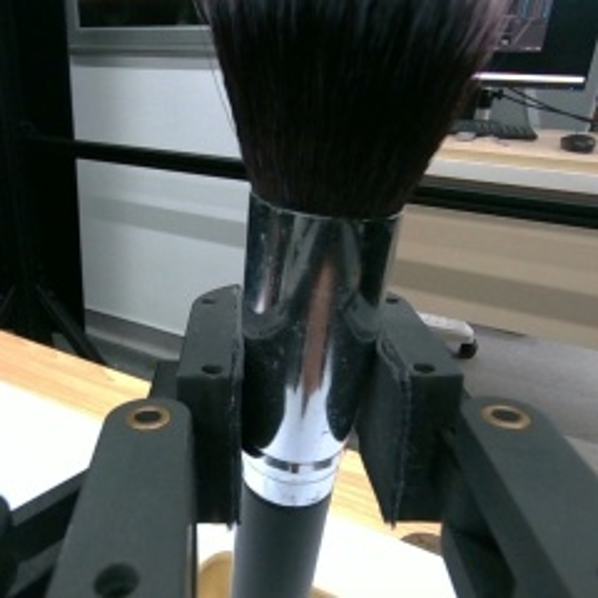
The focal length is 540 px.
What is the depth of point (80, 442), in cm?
43.6
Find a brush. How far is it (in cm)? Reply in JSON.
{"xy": [350, 71], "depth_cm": 5.8}
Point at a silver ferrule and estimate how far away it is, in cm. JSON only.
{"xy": [320, 255], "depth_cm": 7.4}
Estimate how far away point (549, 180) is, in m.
1.097
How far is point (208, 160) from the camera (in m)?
1.161
